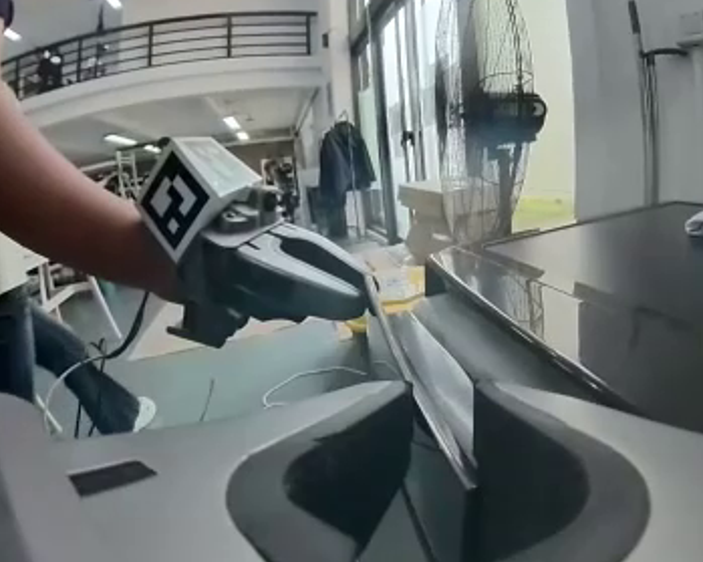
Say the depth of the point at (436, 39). Maybe 67.8 in.
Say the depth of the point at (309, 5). Maybe 156.7 in.
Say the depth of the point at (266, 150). Maybe 220.9 in.
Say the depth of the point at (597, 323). Maybe 4.5 in.
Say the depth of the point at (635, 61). Maybe 16.1 in.
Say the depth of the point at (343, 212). Maybe 170.3 in.
